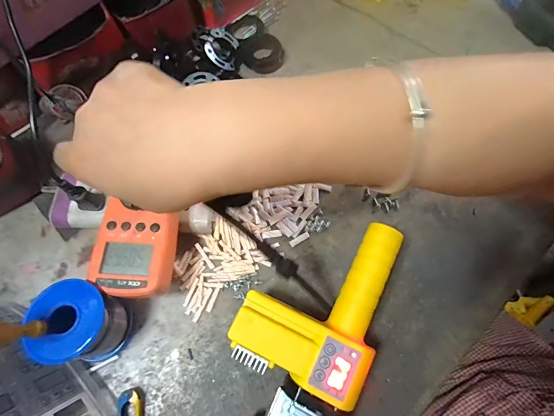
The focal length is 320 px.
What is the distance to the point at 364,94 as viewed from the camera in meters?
0.150

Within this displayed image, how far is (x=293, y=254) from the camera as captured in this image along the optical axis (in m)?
0.343

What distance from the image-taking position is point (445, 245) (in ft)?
1.122

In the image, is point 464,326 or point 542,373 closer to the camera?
point 464,326

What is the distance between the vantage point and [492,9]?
483 mm

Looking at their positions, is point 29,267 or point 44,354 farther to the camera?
point 29,267

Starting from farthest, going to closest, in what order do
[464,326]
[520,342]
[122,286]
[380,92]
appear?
[520,342], [464,326], [122,286], [380,92]

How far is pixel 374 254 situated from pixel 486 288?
139 mm

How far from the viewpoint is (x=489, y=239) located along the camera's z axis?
1.114ft

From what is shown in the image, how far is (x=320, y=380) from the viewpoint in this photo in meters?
0.250

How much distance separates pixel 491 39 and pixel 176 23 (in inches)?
17.70

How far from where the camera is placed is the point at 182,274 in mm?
337

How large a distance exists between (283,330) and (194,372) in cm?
10.6

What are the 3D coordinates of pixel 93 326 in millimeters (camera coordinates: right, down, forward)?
(-153, 99, 270)

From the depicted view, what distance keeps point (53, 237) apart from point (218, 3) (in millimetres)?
377

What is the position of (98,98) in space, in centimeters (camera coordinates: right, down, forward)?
(-9.8, -6.0, 17.7)

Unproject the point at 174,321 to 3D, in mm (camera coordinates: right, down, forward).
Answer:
(-102, 113, 324)

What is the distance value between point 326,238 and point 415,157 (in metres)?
0.206

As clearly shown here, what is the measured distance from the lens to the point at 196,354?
309mm

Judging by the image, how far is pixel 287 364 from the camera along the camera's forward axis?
25.6cm

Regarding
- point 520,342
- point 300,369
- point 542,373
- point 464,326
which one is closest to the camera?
point 300,369

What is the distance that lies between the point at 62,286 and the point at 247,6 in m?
0.461

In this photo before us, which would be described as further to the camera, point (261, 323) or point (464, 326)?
point (464, 326)
